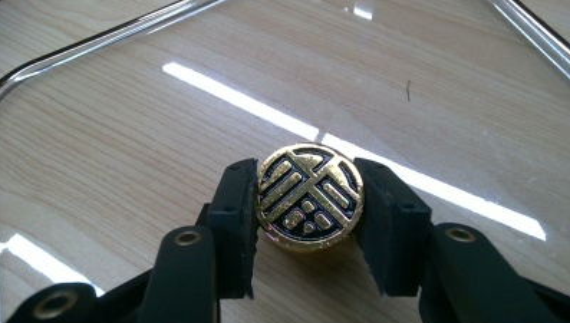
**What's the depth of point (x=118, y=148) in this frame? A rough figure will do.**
Approx. 13 centimetres

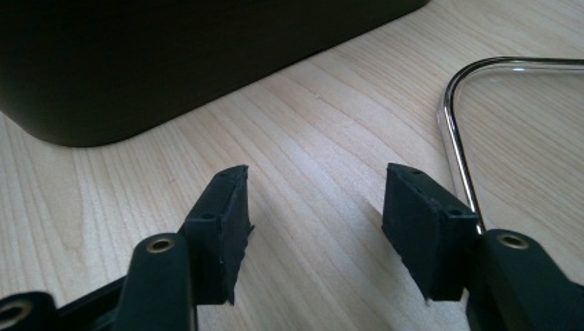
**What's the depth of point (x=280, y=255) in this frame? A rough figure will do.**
Approx. 10 centimetres

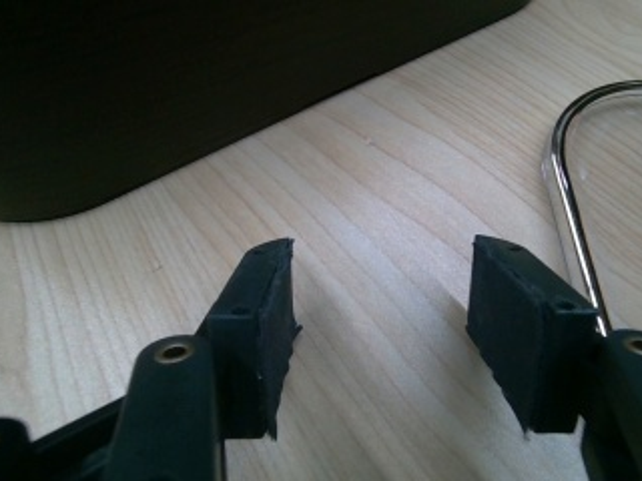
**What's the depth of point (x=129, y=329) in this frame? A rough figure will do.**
Approx. 11 centimetres

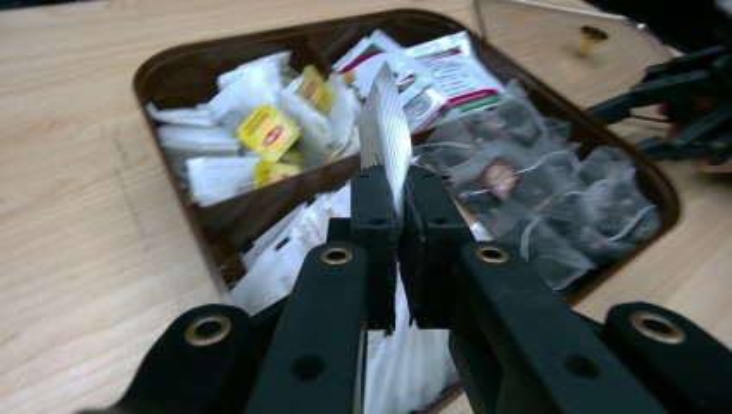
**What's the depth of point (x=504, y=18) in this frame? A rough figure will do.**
Approx. 49 centimetres

